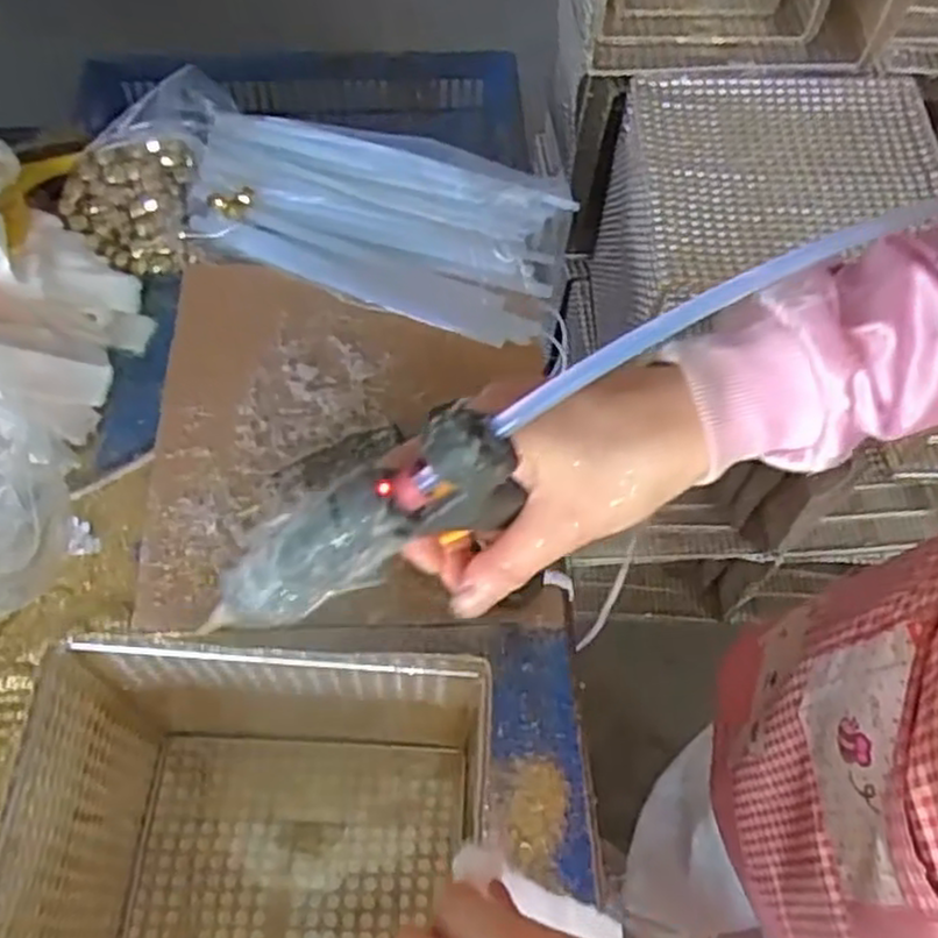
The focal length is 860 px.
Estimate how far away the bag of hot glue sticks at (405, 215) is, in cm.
78.8
